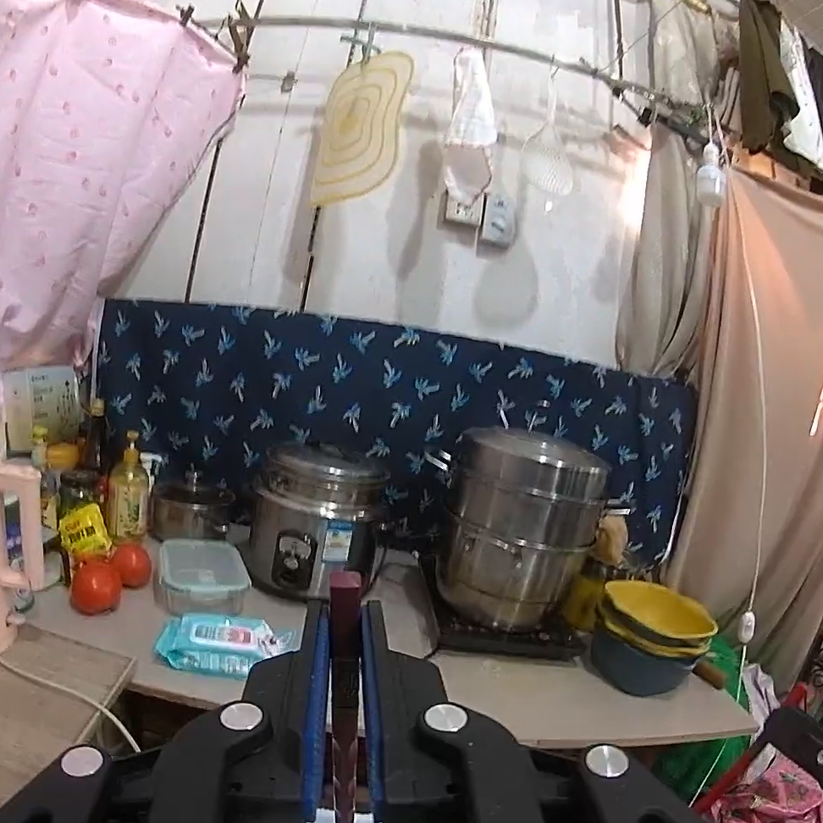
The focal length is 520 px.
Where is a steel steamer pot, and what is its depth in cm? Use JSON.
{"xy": [521, 522], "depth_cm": 80.4}
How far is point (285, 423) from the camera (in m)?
1.148
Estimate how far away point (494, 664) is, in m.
0.823
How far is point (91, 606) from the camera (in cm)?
73.1
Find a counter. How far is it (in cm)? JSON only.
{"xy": [512, 693], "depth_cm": 74.5}
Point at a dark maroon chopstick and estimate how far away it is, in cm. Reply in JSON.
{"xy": [344, 742], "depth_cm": 11.1}
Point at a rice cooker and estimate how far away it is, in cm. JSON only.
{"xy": [318, 522], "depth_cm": 88.3}
